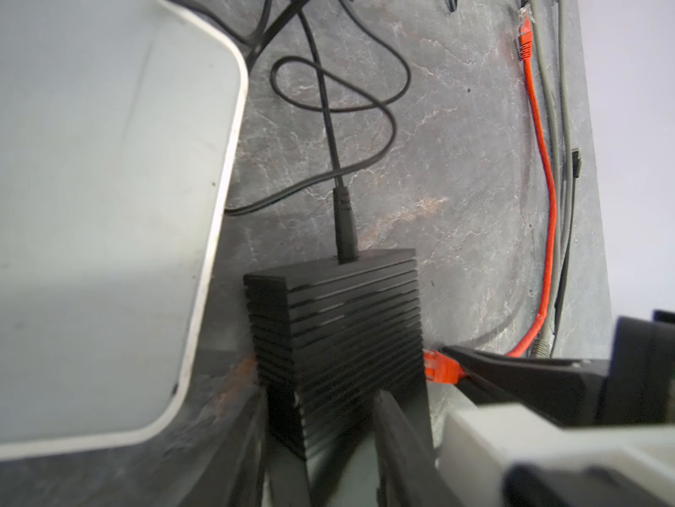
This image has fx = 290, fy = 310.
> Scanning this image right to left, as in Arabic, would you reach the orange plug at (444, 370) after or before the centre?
before
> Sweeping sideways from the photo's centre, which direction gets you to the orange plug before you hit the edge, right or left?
right
